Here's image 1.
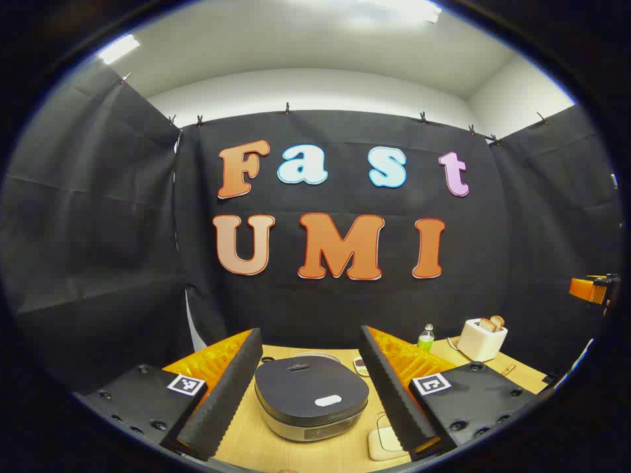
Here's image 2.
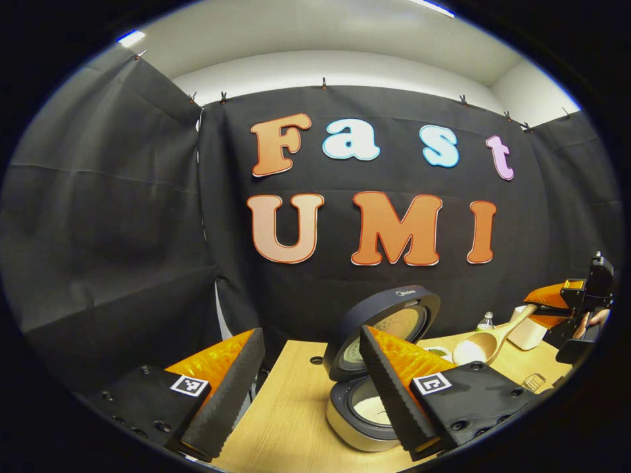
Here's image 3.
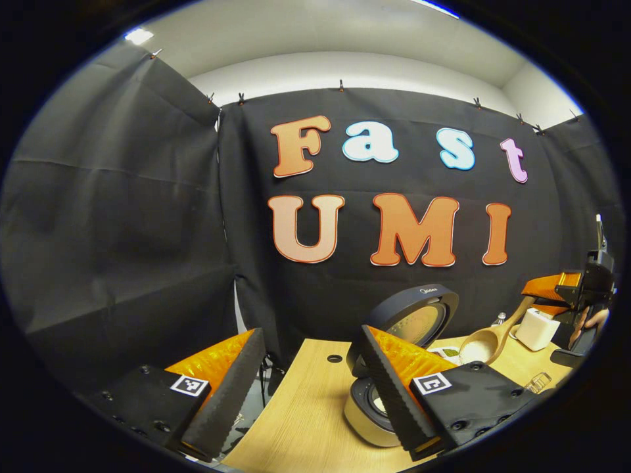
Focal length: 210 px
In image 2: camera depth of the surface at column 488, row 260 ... 727 millimeters
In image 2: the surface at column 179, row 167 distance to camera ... 722 millimeters
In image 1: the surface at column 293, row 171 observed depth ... 943 millimeters
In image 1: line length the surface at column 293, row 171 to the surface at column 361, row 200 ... 352 millimeters
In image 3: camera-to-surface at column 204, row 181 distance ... 807 millimeters
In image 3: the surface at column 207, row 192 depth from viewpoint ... 828 millimeters
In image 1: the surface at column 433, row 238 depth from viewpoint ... 886 millimeters
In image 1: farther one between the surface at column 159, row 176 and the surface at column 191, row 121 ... The surface at column 191, row 121
